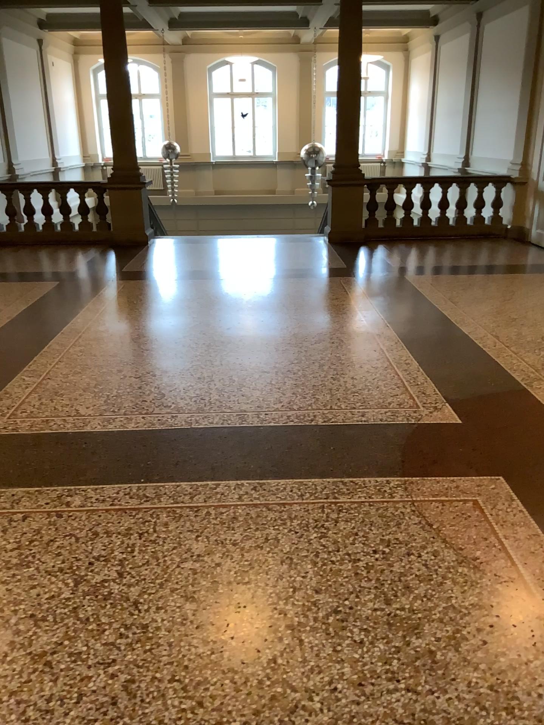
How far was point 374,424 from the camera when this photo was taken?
3.32 meters

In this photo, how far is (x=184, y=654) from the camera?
6.06ft

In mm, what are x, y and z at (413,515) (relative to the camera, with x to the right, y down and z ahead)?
(596, 672, 2516)

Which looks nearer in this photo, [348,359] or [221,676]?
[221,676]

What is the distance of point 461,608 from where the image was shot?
2.01 meters

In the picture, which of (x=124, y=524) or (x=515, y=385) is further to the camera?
(x=515, y=385)

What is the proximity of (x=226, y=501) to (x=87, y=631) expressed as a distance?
84cm

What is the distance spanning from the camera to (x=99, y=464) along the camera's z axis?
293 centimetres

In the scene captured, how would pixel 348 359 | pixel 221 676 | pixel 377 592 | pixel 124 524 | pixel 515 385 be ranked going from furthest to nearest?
pixel 348 359 → pixel 515 385 → pixel 124 524 → pixel 377 592 → pixel 221 676

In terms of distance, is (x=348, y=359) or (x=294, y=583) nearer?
(x=294, y=583)

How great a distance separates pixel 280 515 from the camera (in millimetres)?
2535

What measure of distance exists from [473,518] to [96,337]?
3.32 m

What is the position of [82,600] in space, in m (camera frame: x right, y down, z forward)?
(-0.65, 0.85, 2.07)

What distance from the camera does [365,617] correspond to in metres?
1.98

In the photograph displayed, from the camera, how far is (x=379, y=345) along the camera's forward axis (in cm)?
454

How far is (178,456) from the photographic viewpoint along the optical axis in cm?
300

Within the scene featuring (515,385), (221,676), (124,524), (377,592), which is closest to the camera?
(221,676)

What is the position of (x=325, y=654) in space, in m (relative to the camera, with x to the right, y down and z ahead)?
(0.17, 0.92, 1.84)

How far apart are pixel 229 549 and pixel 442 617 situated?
809mm

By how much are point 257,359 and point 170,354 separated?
66cm

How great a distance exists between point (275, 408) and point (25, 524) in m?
1.53

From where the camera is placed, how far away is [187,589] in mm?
2117

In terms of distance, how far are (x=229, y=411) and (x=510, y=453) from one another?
153 cm
